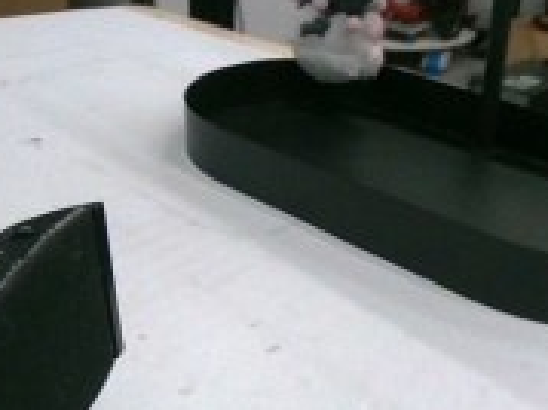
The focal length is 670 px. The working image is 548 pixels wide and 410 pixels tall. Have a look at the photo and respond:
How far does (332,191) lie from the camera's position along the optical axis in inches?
11.31

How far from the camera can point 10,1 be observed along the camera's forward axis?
6.564 ft

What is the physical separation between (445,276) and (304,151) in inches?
5.70

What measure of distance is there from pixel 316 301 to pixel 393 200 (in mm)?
52

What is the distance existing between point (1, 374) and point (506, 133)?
35.5 cm

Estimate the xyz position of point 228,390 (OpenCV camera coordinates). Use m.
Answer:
(-0.013, 0.057, 0.207)

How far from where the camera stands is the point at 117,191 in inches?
13.02

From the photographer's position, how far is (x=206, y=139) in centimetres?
34.0

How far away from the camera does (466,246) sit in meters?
0.25

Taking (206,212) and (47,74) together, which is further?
(47,74)

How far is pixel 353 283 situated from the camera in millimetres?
260

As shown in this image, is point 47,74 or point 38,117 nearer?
point 38,117

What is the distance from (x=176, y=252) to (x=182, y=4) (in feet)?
4.71

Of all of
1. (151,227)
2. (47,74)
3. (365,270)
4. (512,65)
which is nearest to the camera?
(365,270)

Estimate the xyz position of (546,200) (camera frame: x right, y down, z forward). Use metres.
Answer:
(0.140, -0.002, 0.327)

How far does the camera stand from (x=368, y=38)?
396mm

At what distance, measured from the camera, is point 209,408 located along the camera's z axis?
7.89 inches

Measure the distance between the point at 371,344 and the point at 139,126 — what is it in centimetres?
23.3

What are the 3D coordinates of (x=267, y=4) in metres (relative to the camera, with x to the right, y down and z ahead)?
(-0.015, -0.702, 2.348)

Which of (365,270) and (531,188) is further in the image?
(531,188)

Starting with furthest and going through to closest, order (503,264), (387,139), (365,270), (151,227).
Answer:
(387,139) > (151,227) > (365,270) > (503,264)

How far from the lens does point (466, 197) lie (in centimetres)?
32.9

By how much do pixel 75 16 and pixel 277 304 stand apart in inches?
20.72
